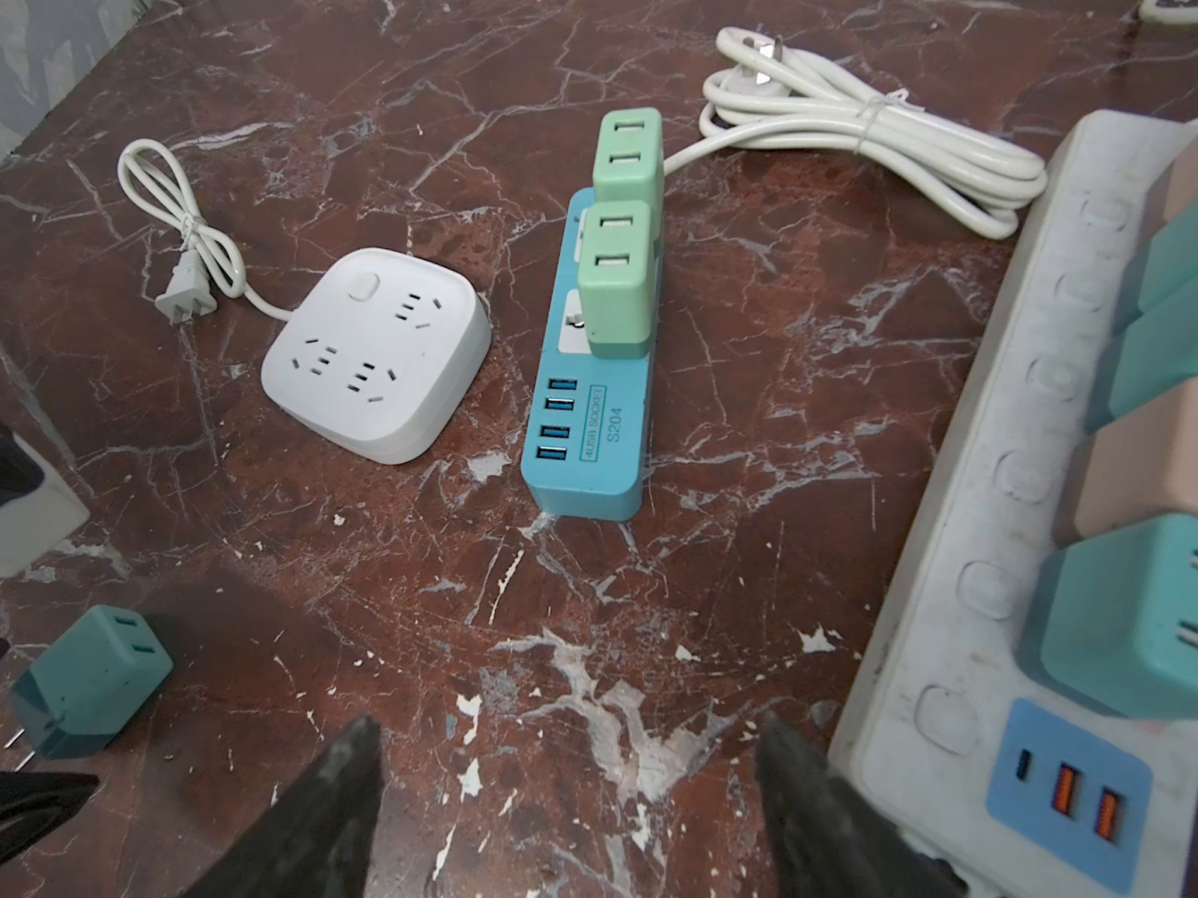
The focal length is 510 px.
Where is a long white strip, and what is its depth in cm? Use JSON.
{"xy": [991, 483], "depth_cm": 17.8}
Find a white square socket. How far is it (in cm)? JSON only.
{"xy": [375, 355], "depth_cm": 25.0}
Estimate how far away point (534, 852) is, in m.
0.185
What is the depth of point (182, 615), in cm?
24.6
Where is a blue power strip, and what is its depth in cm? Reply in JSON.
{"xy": [594, 420], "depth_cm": 21.4}
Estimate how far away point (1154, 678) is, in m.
0.116
